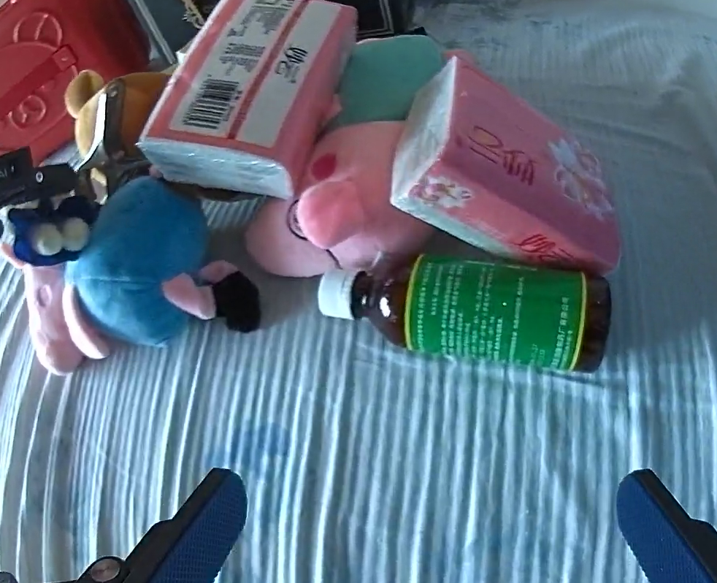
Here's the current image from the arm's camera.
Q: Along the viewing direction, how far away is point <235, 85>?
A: 8.3 inches
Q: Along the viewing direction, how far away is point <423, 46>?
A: 10.6 inches
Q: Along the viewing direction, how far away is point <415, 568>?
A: 7.5 inches
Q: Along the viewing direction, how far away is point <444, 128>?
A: 7.2 inches
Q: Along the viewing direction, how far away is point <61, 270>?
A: 10.7 inches
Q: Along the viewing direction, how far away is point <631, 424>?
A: 7.7 inches
